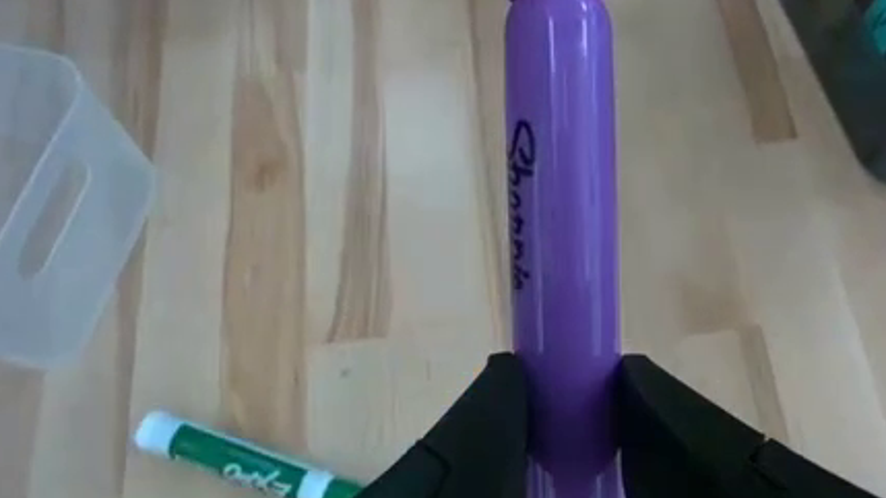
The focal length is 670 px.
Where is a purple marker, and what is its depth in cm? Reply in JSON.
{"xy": [548, 133], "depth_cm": 9.7}
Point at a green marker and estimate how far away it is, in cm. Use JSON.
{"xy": [248, 465], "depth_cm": 29.6}
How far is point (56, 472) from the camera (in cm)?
31.4
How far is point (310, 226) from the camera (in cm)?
35.2
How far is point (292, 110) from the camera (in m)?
0.38
